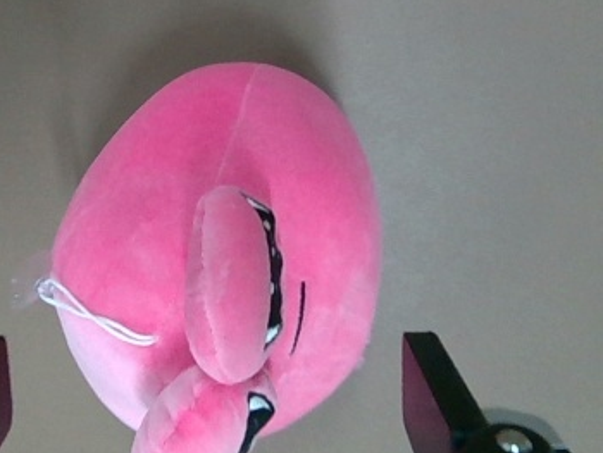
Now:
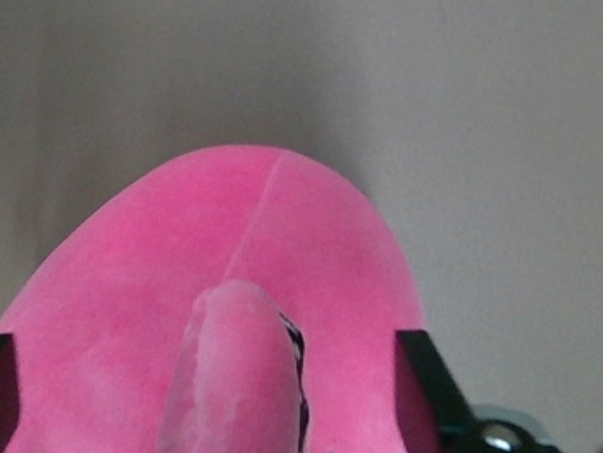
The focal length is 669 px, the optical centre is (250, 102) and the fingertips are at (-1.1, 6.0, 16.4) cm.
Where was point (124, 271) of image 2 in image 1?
[147, 178]
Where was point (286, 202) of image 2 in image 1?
[259, 115]
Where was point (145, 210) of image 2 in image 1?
[155, 131]
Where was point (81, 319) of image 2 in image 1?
[124, 214]
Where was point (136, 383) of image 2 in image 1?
[167, 253]
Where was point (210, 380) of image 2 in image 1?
[211, 254]
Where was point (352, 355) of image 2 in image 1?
[313, 217]
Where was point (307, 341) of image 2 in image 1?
[278, 215]
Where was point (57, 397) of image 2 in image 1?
[116, 266]
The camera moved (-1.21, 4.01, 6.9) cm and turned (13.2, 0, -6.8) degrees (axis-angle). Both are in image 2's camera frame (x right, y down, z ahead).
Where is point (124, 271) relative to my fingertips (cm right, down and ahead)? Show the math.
In image 1: (147, 178)
Lens distortion: small
With the camera's turn undone = (147, 178) rotated by (-13.2, 0, 6.8) degrees = (123, 327)
Disparity in y = 327 - 271 = 56 px
Pixels from centre = 327 - 102 = 225 px
Depth = (focal length × move down - pixels from centre × move ahead) / disparity = (669 × 4.01 - 225 × 6.9) / 56 = (2682.69 - 1552.5) / 56 = 1130.19 / 56 = 20.2 cm
Right of the camera = (x - centre x) × depth / focal length = (124 - 250) × 20.2 / 669 = -3.8 cm
Down from the camera = (y - centre y) × depth / focal length = (271 - 102) × 20.2 / 669 = 5.1 cm
From the fingertips = (right, down, depth) - fingertips = (-3.8, 5.1, 20.2) - (-1.1, 6.0, 16.4) = (-2.7, -0.9, 3.8) cm
Between the fingers? no
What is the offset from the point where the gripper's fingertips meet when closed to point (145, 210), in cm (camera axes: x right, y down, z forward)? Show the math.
In image 1: (155, 131)
Lens distortion: small
With the camera's turn undone = (155, 131) rotated by (-13.2, 0, 6.8) degrees = (139, 277)
Disparity in y = 277 - 210 = 67 px
Pixels from centre = 277 - 102 = 175 px
Depth = (focal length × move down - pixels from centre × move ahead) / disparity = (669 × 4.01 - 175 × 6.9) / 67 = (2682.69 - 1207.5) / 67 = 1475.19 / 67 = 22.0 cm
Right of the camera = (x - centre x) × depth / focal length = (145 - 250) × 22.0 / 669 = -3.5 cm
Down from the camera = (y - centre y) × depth / focal length = (210 - 102) × 22.0 / 669 = 3.6 cm
From the fingertips = (right, down, depth) - fingertips = (-3.5, 3.6, 22.0) - (-1.1, 6.0, 16.4) = (-2.4, -2.4, 5.6) cm
Between the fingers? no
